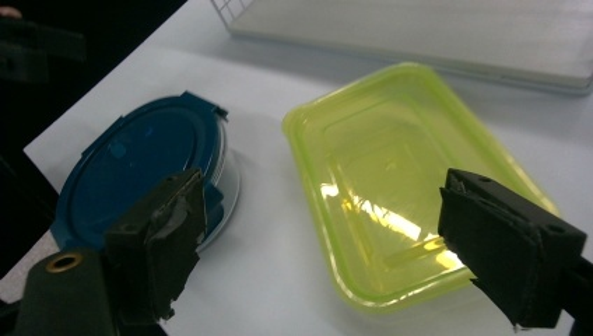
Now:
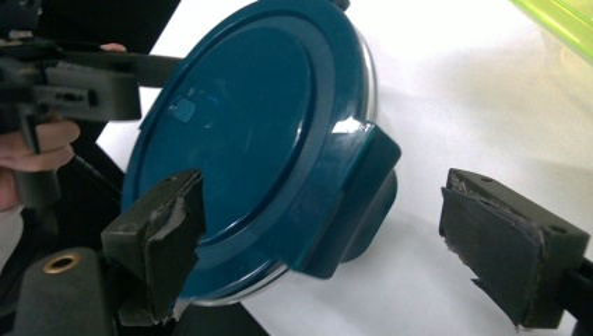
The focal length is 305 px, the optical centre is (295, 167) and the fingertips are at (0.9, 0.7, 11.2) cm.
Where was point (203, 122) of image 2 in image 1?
[128, 161]
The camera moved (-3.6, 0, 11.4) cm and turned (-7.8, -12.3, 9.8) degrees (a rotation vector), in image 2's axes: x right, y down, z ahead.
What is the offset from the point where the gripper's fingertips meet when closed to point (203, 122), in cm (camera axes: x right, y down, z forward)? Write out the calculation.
In image 1: (128, 161)
Lens distortion: small, but the shift is too small to rely on once the turn is undone
Depth by eye ≈ 14.5 cm
Right of the camera = (x − centre x) × depth / focal length = (203 − 295) × 14.5 / 305 = -4.4 cm
Down from the camera = (y − centre y) × depth / focal length = (122 − 167) × 14.5 / 305 = -2.1 cm
From the fingertips = (right, down, depth) − fingertips = (-4.4, -2.1, 14.5) − (0.9, 0.7, 11.2) = (-5.3, -2.8, 3.3) cm
Is that point where the fingertips would close? no
